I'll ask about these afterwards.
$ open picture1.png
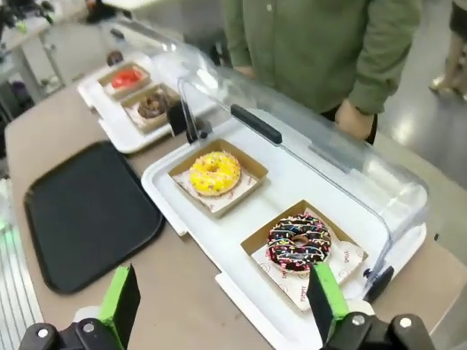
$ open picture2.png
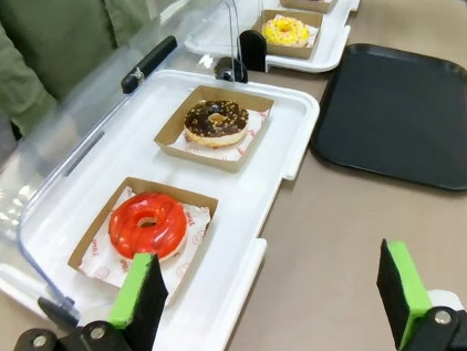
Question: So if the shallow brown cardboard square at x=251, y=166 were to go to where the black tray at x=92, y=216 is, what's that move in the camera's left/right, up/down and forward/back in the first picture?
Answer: 34.2 cm left / 10.7 cm down / 4.0 cm forward

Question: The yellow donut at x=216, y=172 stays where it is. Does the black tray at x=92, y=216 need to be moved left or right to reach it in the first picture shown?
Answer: right

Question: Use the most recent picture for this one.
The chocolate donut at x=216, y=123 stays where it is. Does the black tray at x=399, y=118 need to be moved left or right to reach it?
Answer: left

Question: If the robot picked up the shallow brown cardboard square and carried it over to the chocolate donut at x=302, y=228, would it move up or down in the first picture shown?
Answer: down

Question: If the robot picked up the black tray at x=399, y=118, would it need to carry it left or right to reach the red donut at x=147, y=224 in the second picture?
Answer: left

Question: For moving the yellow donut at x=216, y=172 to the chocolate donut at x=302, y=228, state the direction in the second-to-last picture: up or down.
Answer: down

